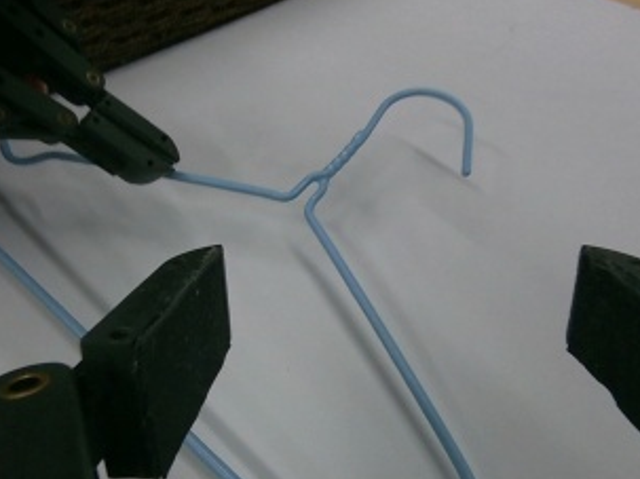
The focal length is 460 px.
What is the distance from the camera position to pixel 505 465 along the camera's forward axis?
0.510ft

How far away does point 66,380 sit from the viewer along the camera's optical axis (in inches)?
2.55

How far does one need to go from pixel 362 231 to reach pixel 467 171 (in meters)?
0.070

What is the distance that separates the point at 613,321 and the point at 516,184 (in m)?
0.171

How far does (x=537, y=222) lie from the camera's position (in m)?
0.221

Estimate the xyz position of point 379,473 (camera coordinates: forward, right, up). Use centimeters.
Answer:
(15.9, 2.1, -8.2)

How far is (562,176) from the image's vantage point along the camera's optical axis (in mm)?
239

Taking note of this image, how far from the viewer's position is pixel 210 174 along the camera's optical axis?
0.862 feet

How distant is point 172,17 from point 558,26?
28.7 cm

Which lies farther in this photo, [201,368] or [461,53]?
[461,53]

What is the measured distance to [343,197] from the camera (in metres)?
0.243

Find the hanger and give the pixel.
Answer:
(334, 167)

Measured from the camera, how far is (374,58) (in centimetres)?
32.4

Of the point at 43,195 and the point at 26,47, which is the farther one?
the point at 43,195

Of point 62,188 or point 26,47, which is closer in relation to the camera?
point 26,47

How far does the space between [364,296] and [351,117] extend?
130 millimetres

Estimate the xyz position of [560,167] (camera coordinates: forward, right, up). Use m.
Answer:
(0.242, 0.133, 0.040)

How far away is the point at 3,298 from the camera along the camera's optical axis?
0.221 m
